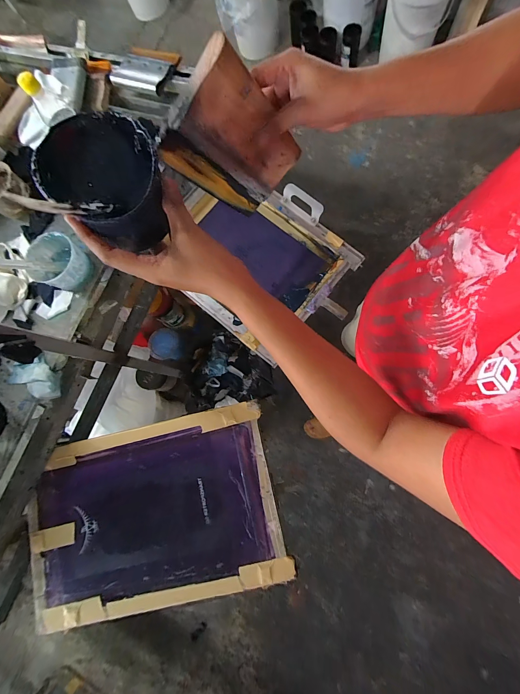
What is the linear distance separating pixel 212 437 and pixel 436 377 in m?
0.514

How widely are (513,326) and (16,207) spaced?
0.973m

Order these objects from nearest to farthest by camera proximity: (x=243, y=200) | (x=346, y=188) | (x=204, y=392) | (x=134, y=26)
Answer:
(x=243, y=200) < (x=204, y=392) < (x=346, y=188) < (x=134, y=26)

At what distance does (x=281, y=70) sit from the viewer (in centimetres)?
30.1

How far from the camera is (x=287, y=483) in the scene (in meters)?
1.237

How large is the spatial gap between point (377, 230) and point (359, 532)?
1358mm

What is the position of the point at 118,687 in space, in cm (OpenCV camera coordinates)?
(-48.6, 117.6, 97.9)

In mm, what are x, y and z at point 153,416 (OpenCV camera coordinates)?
(-406, 266, 1086)

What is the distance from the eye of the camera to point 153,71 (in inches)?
26.74

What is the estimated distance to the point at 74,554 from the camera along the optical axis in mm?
622

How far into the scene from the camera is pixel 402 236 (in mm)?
1290

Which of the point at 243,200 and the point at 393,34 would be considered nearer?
the point at 243,200

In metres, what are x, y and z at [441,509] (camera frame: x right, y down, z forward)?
(0.164, 0.146, 0.243)

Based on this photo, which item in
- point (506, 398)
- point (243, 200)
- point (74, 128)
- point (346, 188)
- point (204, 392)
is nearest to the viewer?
point (506, 398)

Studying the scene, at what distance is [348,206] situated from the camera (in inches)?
56.79

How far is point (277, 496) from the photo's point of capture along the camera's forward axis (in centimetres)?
121.6

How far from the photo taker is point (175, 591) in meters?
0.593

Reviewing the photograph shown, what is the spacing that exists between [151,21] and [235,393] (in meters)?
2.375

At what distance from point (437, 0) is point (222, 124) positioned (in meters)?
1.664

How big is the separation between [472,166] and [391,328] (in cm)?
149.9

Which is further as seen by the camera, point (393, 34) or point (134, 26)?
point (134, 26)

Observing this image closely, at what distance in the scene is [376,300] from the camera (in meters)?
0.375

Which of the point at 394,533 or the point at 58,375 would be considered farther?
the point at 394,533
